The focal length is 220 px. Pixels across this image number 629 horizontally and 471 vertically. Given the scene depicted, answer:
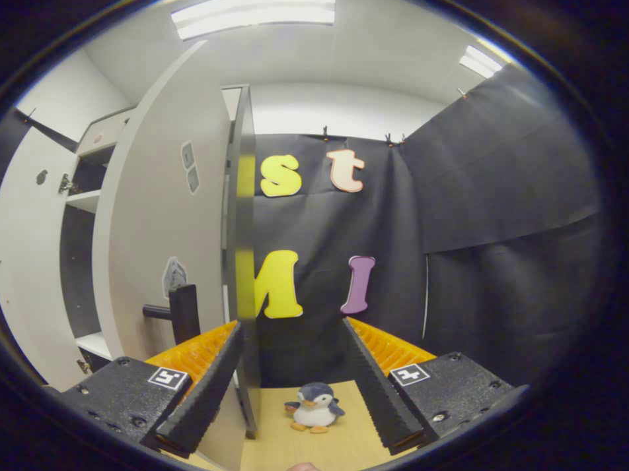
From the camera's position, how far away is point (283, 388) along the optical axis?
0.745 meters

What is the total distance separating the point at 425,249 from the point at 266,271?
75.7cm

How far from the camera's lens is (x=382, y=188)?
3.218 ft

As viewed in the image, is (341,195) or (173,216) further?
(341,195)

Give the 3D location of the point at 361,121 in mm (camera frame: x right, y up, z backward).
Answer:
(326, 826, -1153)

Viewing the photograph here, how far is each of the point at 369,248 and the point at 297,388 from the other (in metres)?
0.821

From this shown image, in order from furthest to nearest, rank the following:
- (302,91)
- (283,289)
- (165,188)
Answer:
(302,91), (283,289), (165,188)

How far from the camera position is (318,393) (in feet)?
1.424

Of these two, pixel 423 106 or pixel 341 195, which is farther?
pixel 423 106

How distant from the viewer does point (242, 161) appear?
37.4 cm

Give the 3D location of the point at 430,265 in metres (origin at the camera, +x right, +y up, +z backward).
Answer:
(0.574, -0.160, -0.919)

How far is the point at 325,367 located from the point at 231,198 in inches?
37.08

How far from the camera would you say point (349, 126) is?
112.0 cm

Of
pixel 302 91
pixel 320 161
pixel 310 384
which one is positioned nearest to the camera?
pixel 310 384

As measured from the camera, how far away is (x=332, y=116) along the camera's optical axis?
44.73 inches

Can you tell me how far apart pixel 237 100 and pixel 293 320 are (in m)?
0.873

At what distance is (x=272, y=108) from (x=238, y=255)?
49.35 inches

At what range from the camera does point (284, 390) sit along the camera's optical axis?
72.0 cm

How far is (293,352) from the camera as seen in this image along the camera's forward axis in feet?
2.610

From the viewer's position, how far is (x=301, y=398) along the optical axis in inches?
16.73

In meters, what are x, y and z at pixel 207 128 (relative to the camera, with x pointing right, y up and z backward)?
(-0.141, 0.170, -0.229)

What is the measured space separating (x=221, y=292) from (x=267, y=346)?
659 mm

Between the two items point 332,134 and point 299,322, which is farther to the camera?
point 332,134
